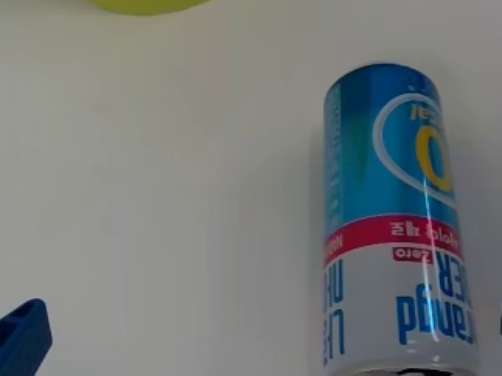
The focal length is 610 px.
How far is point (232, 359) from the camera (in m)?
0.244
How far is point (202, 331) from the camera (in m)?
0.254
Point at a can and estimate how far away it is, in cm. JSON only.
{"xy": [395, 295], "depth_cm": 19.9}
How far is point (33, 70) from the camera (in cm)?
38.9
